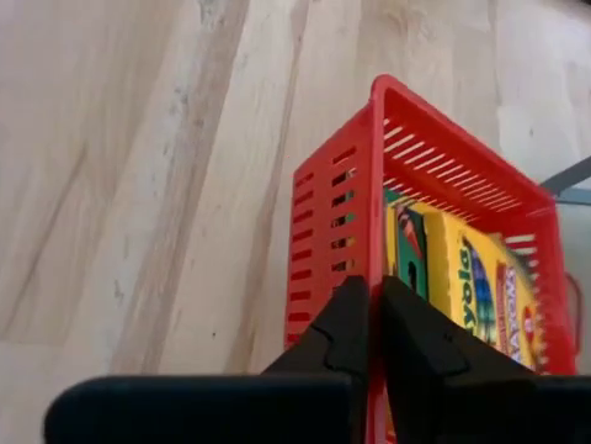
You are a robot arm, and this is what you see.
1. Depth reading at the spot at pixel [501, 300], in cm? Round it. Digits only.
16
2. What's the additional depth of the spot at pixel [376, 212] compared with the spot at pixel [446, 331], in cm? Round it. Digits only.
4
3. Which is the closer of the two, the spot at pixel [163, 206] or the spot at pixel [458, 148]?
spot at pixel [458, 148]
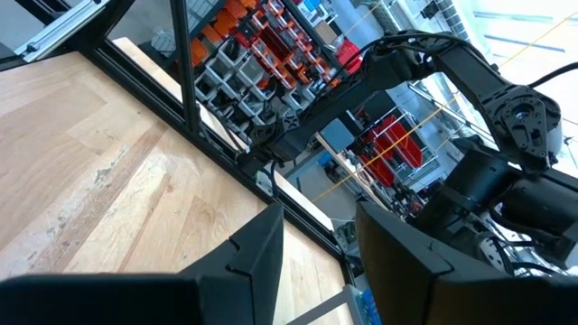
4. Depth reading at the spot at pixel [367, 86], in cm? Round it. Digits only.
51
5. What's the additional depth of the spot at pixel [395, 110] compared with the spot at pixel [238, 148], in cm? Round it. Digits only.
344
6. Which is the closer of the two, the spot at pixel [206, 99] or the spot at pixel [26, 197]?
spot at pixel [26, 197]
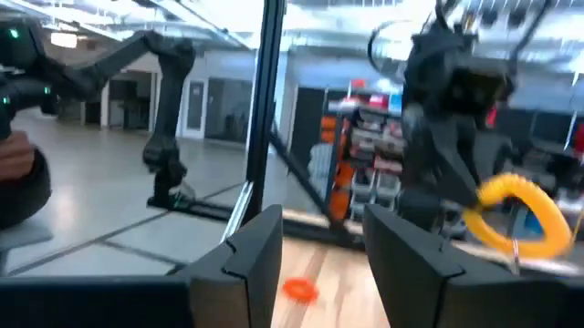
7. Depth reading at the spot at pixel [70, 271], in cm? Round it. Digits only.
175
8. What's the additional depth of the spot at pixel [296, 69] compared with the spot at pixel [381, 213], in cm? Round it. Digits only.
439
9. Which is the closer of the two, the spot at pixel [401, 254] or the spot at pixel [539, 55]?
spot at pixel [401, 254]
